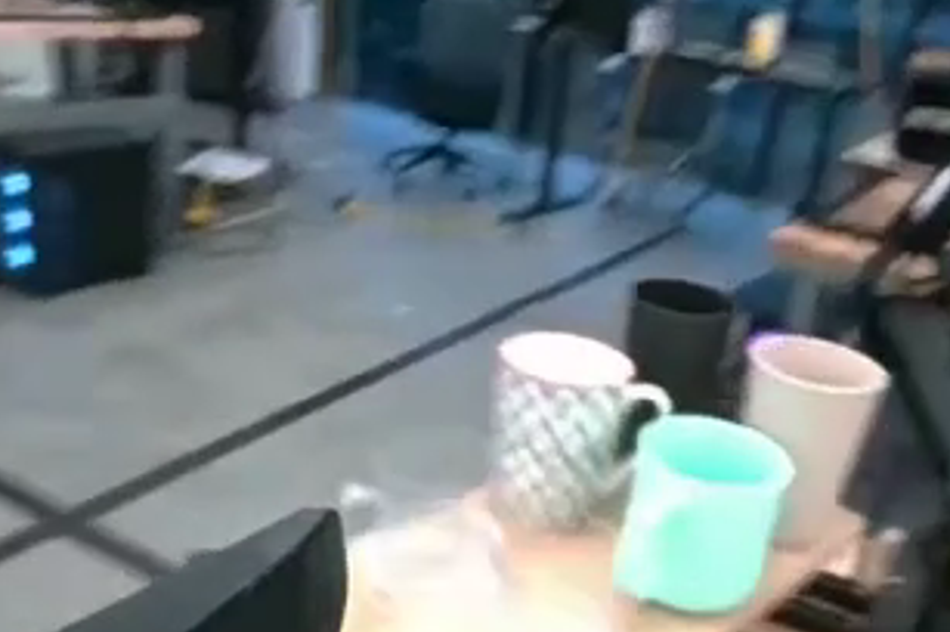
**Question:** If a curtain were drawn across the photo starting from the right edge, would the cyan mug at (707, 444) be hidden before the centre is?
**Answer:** yes

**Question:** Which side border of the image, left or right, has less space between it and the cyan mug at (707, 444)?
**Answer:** right

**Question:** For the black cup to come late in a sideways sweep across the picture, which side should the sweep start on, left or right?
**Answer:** left

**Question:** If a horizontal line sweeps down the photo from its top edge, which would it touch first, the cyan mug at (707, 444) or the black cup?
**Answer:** the black cup

